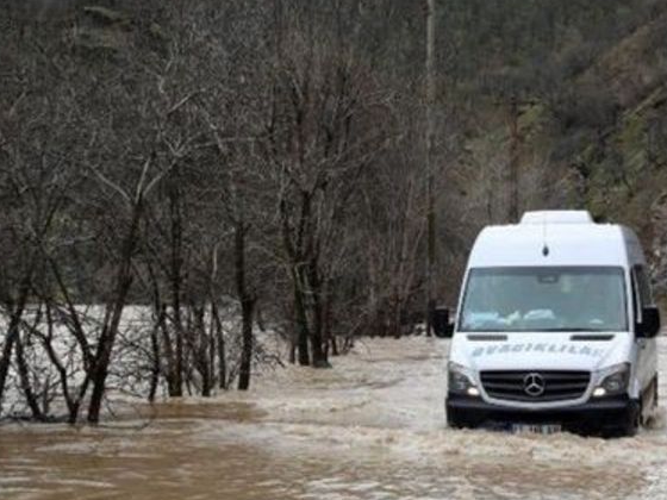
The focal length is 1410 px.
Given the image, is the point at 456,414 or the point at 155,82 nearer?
the point at 456,414

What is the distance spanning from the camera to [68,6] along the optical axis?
55.1 ft

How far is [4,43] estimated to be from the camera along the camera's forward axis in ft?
55.4

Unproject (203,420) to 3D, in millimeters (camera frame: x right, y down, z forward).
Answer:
(-1720, 2255, 18557)

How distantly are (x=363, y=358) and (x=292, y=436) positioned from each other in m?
13.3

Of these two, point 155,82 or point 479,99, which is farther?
point 479,99

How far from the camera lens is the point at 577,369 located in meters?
14.7

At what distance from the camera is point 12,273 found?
17.3m

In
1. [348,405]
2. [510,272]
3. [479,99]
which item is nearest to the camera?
[510,272]

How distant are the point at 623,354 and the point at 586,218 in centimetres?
348

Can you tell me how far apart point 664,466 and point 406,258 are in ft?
71.2

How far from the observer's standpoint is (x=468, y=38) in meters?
79.7

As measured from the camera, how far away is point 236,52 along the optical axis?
2290 cm

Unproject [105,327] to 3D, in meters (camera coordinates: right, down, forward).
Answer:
(-2.81, 0.96, 17.25)

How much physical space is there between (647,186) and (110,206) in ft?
184

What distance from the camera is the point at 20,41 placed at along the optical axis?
56.9 ft

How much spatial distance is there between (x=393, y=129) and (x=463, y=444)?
63.1 feet

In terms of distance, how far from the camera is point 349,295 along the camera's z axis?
1282 inches

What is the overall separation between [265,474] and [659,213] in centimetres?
5422

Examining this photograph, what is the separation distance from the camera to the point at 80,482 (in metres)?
13.4

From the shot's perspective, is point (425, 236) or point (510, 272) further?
point (425, 236)

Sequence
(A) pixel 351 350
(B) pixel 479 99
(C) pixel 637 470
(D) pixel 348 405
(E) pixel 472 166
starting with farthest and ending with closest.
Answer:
1. (B) pixel 479 99
2. (E) pixel 472 166
3. (A) pixel 351 350
4. (D) pixel 348 405
5. (C) pixel 637 470

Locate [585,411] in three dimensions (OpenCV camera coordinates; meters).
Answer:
(2.57, 1.65, 14.65)
